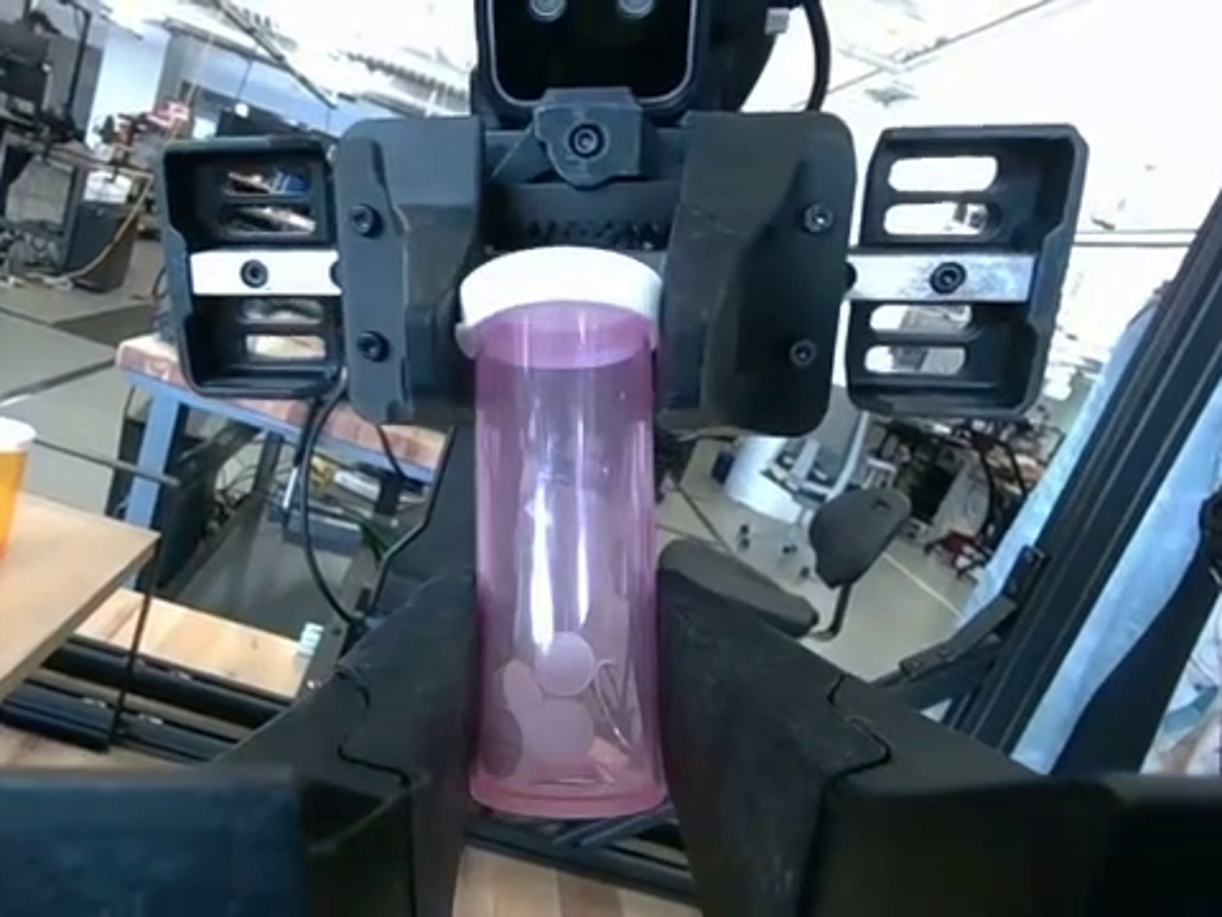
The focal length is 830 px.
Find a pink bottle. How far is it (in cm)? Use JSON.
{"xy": [563, 538], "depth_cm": 9.8}
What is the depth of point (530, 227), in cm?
16.8
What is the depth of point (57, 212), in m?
5.406
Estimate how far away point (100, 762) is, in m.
0.494
